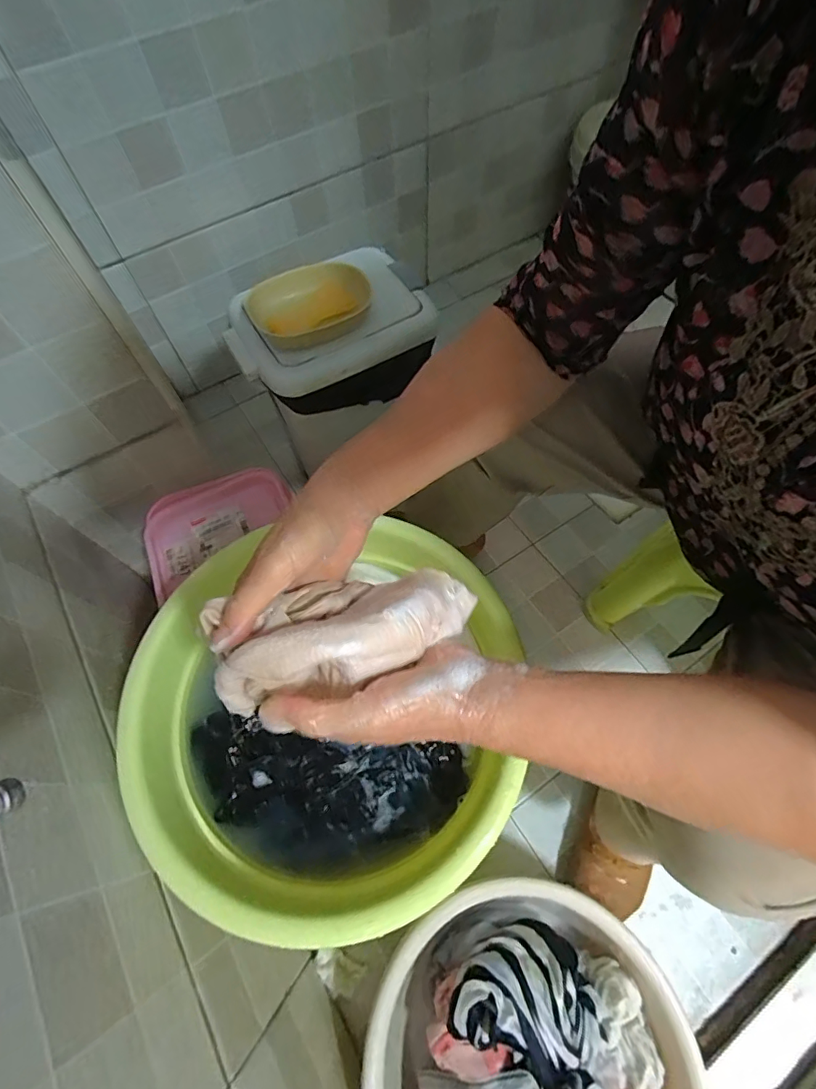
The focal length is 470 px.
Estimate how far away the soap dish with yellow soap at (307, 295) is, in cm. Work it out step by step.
Edges: (250, 319), (368, 280)
Actual size ≈ 15.8 cm
Apparent size = √((368 - 250)² + (319 - 280)²) = 124 px
Depth = focal length · actual size / apparent size = 470 · 15.8 / 124 = 59.9 cm
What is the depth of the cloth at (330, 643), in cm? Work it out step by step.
Edges: (216, 668), (476, 598)
Actual size ≈ 16.6 cm
Apparent size = √((476 - 216)² + (668 - 598)²) = 269 px
Depth = focal length · actual size / apparent size = 470 · 16.6 / 269 = 29.0 cm
